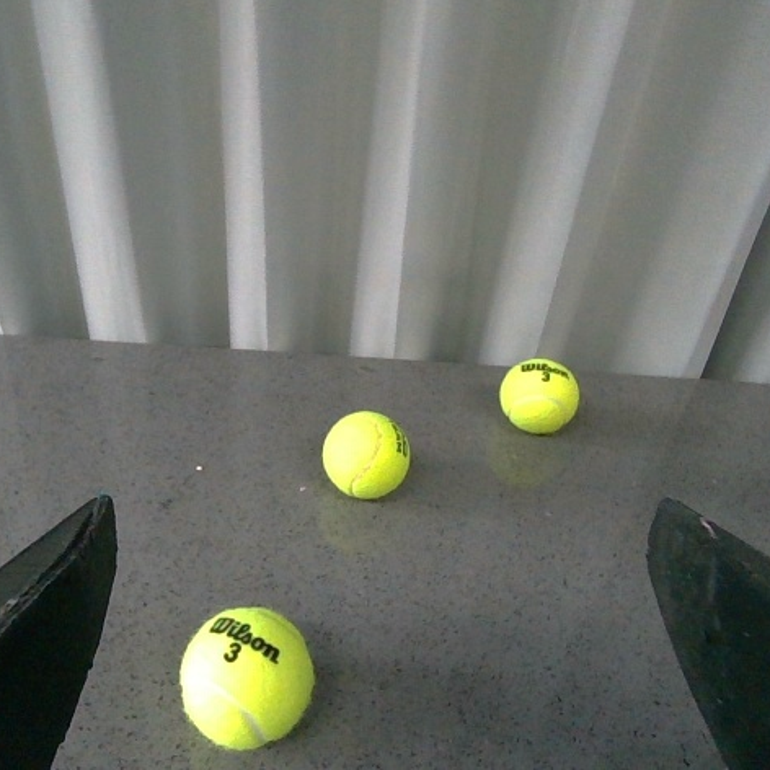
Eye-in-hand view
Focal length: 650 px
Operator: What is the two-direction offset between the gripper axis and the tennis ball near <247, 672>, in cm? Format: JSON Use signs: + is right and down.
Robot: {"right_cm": -4.2, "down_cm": 20.4}
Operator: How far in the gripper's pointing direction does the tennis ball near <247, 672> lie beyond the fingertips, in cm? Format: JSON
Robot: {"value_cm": 12.4}
